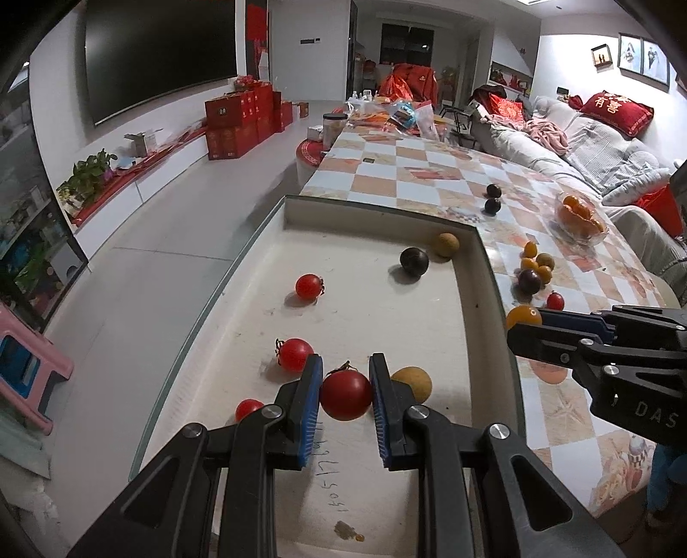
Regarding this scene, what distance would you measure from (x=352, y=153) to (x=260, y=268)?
1.143ft

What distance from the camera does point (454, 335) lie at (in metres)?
0.197

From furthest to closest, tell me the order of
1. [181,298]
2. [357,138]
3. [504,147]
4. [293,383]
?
1. [504,147]
2. [181,298]
3. [357,138]
4. [293,383]

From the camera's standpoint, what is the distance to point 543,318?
127mm

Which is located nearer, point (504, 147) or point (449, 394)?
point (449, 394)

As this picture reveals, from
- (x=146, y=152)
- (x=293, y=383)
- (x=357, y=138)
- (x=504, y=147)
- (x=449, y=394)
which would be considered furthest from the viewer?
(x=504, y=147)

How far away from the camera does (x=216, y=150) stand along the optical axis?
6.054 feet

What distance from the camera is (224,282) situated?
0.183 metres

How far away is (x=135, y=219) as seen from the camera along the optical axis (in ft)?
4.151

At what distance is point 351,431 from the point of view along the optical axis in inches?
5.67

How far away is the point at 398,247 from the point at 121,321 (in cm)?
115.7

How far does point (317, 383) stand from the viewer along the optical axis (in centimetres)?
10.4

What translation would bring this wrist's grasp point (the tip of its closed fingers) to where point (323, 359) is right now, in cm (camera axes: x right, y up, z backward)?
(-1.5, -1.0, -4.7)

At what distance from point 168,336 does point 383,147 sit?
0.931m

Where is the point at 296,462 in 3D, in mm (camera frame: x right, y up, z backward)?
(-15, -49, -65)

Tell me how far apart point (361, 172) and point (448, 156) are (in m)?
0.248

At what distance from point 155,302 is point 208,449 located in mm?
1128

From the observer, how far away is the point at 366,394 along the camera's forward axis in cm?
10.6

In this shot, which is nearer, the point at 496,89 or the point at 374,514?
the point at 374,514

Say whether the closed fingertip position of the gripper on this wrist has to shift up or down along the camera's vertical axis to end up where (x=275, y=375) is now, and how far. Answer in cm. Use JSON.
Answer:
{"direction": "down", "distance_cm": 2.0}

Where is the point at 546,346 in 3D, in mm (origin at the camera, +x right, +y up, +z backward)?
(96, -26, -99)

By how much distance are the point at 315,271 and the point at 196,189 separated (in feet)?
5.760

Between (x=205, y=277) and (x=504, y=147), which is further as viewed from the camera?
(x=504, y=147)

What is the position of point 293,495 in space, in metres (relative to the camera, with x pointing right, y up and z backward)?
(-0.030, -0.113, -0.115)

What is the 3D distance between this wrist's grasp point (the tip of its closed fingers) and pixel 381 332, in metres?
0.070

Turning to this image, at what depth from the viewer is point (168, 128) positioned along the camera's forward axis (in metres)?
1.489

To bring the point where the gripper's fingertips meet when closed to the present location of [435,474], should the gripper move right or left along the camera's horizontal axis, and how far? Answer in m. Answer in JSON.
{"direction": "right", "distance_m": 0.023}
